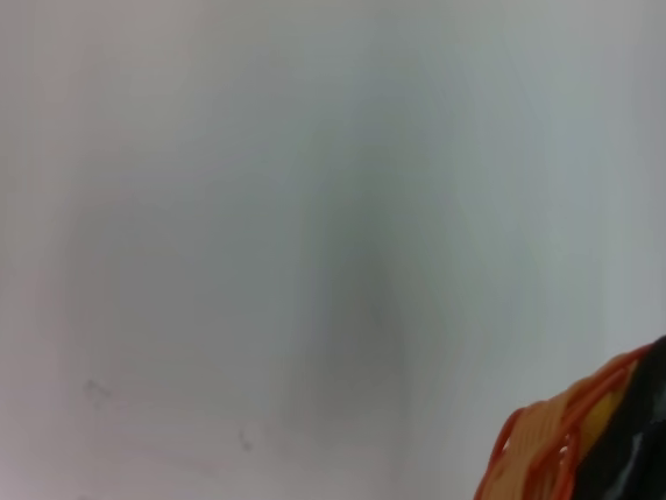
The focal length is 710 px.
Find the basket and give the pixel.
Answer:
(530,460)

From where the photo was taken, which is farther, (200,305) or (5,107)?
(200,305)

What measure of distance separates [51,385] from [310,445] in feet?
0.354

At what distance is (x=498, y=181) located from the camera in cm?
38.4

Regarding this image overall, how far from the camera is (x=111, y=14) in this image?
0.236 meters

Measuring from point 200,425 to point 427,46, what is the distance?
0.683ft

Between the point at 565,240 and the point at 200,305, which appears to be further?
the point at 565,240

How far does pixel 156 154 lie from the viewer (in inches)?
9.63

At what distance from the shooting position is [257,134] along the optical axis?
0.274 meters

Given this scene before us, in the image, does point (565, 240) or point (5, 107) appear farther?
point (565, 240)

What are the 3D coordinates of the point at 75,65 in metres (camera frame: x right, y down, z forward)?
(-0.080, -0.057, 0.226)

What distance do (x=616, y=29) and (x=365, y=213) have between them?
0.921 feet

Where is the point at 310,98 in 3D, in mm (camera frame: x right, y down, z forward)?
(-9, -62, 293)

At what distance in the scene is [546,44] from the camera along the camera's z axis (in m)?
0.423

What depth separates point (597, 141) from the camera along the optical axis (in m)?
0.462

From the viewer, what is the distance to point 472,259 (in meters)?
0.365

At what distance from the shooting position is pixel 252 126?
273 millimetres

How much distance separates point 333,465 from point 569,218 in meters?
0.228
